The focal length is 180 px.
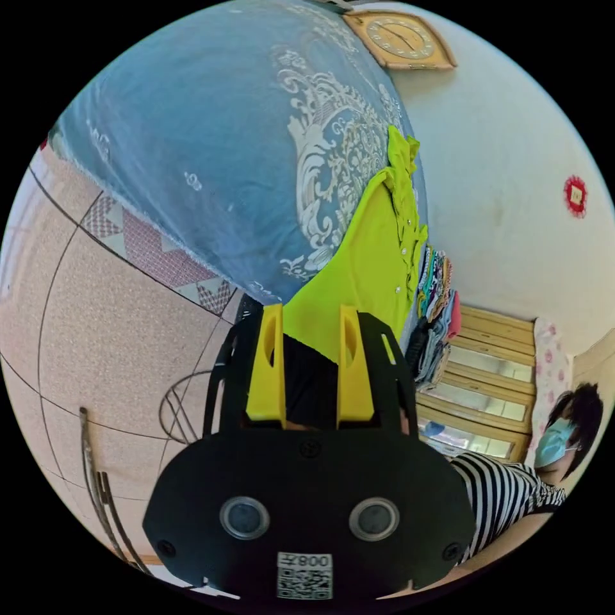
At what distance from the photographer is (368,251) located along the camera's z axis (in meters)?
0.289

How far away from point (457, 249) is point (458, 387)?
122.2 cm

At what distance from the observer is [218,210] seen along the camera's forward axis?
149 mm

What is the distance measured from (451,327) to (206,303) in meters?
1.596

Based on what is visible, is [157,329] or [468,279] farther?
[468,279]

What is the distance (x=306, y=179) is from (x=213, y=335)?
657 millimetres

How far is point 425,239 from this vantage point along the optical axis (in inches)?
26.61

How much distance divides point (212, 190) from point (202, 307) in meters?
0.559

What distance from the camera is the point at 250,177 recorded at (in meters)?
0.120

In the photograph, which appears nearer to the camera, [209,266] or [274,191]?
[274,191]

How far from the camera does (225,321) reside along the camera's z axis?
0.671 meters

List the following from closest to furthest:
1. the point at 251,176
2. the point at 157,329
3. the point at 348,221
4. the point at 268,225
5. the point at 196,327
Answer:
the point at 251,176 → the point at 268,225 → the point at 348,221 → the point at 157,329 → the point at 196,327

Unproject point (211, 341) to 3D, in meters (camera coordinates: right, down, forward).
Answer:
(-0.390, 0.111, 0.639)

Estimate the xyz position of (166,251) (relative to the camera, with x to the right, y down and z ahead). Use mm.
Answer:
(-448, -190, 433)

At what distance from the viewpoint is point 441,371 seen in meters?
1.007

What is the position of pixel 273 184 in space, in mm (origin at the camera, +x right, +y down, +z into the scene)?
(-32, -112, 133)

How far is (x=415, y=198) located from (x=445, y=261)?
0.522 metres

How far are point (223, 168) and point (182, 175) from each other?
45 millimetres

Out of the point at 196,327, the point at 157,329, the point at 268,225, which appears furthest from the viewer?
the point at 196,327

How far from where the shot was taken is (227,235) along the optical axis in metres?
0.192

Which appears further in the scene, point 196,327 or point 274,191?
point 196,327

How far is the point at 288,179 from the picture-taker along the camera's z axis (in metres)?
0.138

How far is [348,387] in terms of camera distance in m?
0.070
